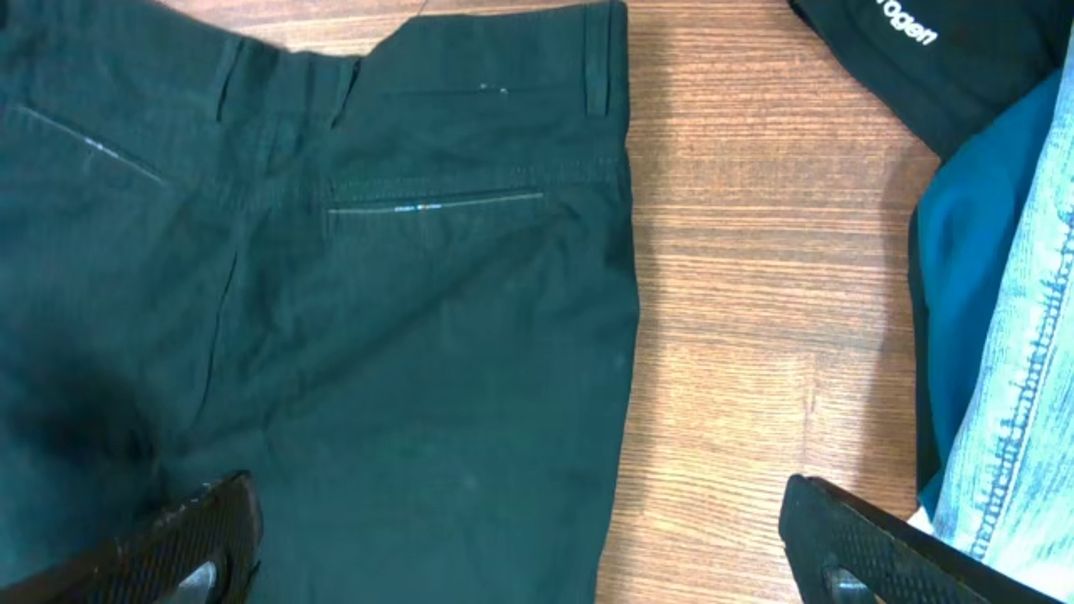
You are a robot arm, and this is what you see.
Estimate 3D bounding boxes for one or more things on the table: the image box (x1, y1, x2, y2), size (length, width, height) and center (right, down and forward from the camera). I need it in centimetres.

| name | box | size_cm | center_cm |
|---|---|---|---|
| teal blue garment | [916, 72, 1061, 465] | [16.0, 3.4, 3.1] | [18.2, -1.7, 24.0] |

